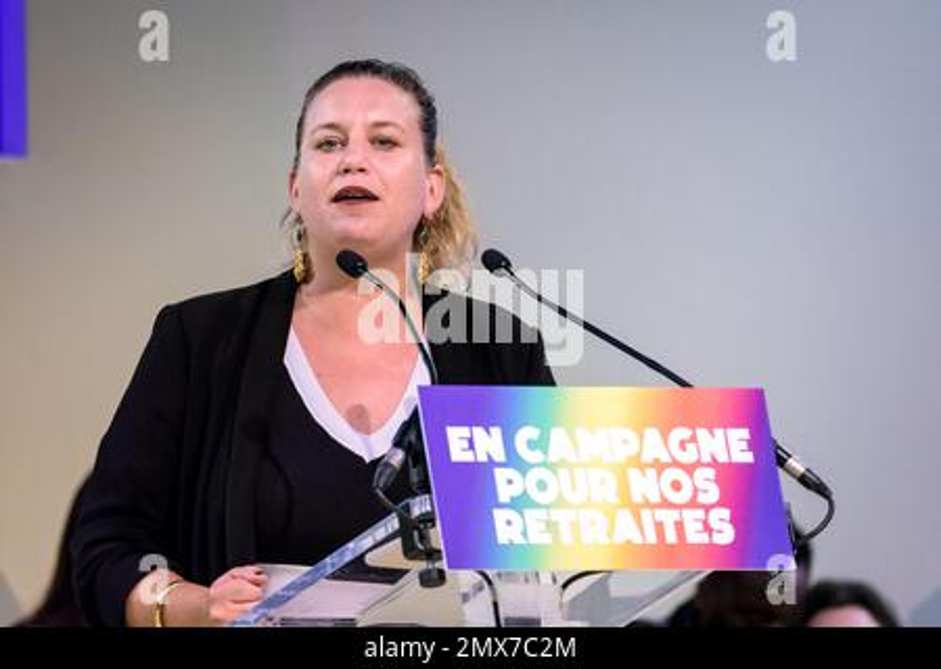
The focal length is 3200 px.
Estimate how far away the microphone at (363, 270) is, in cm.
492.6
